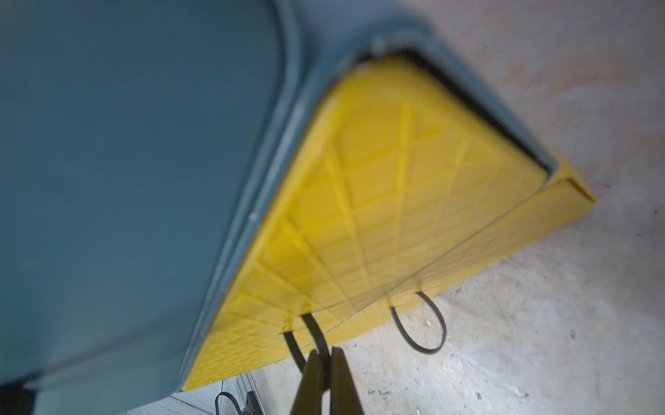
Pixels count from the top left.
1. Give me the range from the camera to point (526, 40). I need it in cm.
12.9 centimetres
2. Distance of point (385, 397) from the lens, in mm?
198 millimetres
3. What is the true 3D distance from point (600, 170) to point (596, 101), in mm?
30 millimetres
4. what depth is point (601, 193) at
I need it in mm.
105 millimetres
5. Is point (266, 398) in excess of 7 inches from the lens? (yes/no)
yes
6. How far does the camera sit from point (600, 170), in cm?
10.5 centimetres
